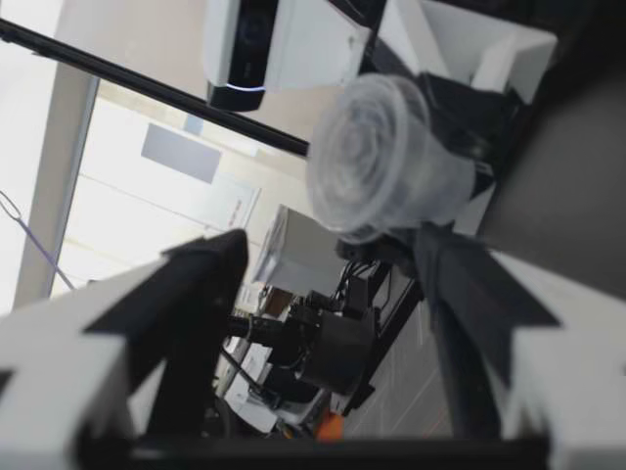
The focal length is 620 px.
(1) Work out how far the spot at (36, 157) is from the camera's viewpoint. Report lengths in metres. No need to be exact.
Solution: 4.18 m
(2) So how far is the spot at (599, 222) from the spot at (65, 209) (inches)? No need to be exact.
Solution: 193 in
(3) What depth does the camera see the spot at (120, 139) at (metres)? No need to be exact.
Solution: 4.77 m
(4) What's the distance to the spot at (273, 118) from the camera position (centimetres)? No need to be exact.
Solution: 90 cm
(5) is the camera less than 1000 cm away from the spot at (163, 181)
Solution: Yep
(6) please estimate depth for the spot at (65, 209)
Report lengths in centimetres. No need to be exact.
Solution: 485 cm
